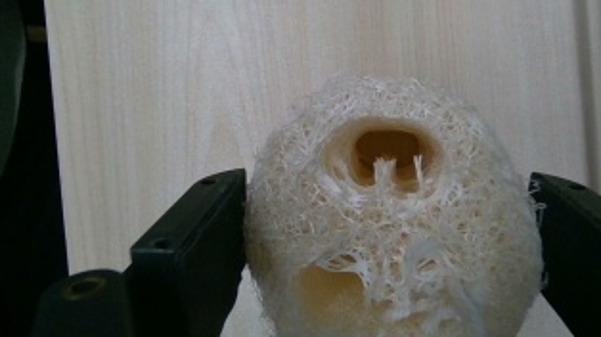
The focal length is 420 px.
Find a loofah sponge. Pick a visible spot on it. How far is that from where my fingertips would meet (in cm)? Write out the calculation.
Where the fingertips would meet: pixel (376, 196), depth ≈ 11.2 cm
Loofah sponge: pixel (393, 246), depth ≈ 7.8 cm
Ahead = object depth - fingertip depth = 7.8 - 11.2 = -3.4 cm
Right of the fingertips ≈ 0.0 cm
Down from the fingertips ≈ 0.7 cm
Straight-line distance = √(ahead² + right² + down²) = √((-3.4)² + 0.0² + 0.7²) = 3.5 cm
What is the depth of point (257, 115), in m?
0.163
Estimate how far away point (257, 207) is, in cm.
8.6
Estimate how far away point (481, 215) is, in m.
0.078
